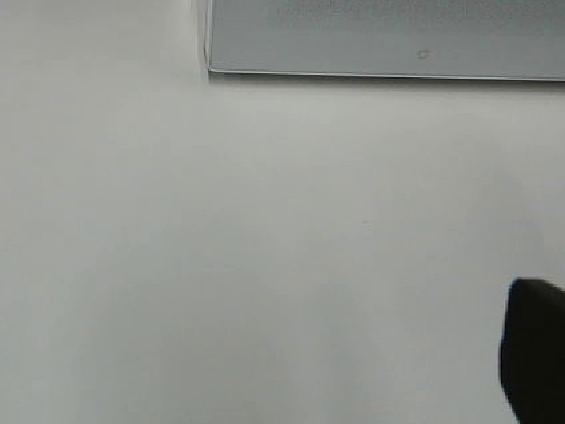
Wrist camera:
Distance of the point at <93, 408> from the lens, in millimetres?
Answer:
about 355 millimetres
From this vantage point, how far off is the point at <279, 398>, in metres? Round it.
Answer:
about 0.37 metres
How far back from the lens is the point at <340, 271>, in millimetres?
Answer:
about 427 millimetres
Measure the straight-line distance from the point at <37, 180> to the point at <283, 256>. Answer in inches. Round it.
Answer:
about 7 inches
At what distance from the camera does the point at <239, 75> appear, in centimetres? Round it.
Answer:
about 53 centimetres
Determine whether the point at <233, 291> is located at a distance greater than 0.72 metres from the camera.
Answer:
no
